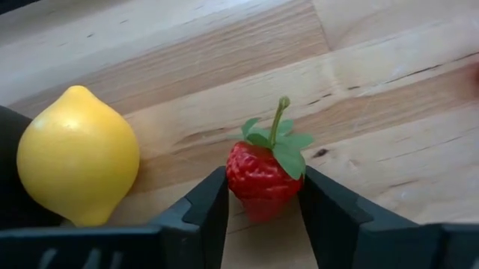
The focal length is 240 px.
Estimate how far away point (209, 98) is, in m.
0.13
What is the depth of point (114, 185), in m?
0.10
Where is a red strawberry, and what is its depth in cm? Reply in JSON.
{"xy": [261, 175], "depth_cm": 9.1}
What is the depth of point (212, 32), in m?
0.14
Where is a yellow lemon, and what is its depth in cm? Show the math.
Position in the image: (78, 158)
Endpoints: (42, 205), (115, 111)
Size in pixels = sqrt((115 - 42)**2 + (205 - 111)**2) = 119 px
Physical size ~ 4.7 cm
Depth = focal length * physical size / size in pixels = 240 * 4.7 / 119 = 9.5 cm
